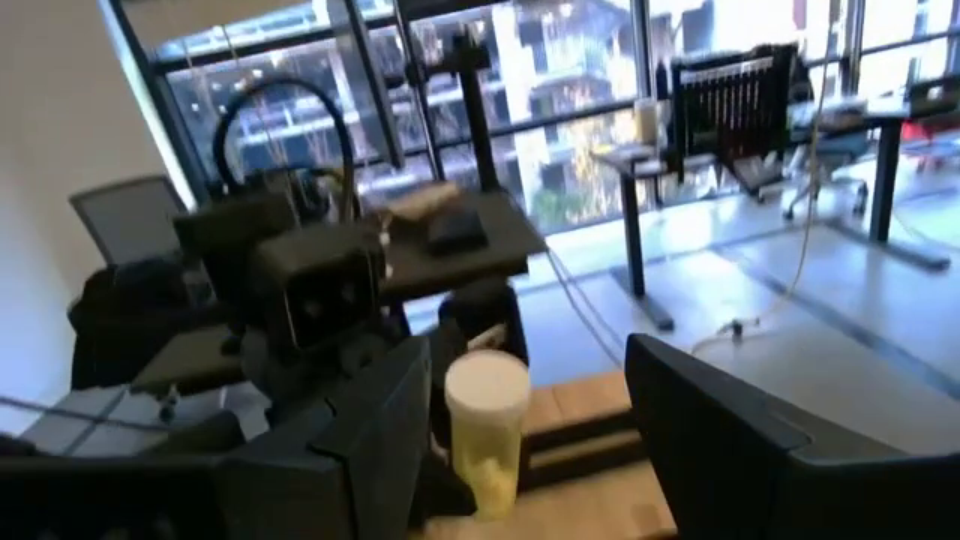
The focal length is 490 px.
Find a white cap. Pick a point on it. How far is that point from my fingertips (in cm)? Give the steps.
Where the fingertips would meet: pixel (536, 353), depth ~ 10.9 cm
White cap: pixel (488, 377), depth ~ 15.4 cm
Forward = object depth - fingertip depth = 15.4 - 10.9 = 4.5 cm
Right of the fingertips ~ -1.1 cm
Down from the fingertips ~ 1.5 cm
Straight-line distance = sqrt(forward**2 + right**2 + down**2) = sqrt(4.5**2 + (-1.1)**2 + 1.5**2) = 4.9 cm
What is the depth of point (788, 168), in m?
3.325
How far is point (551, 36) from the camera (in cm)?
338.7
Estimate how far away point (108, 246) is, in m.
2.147
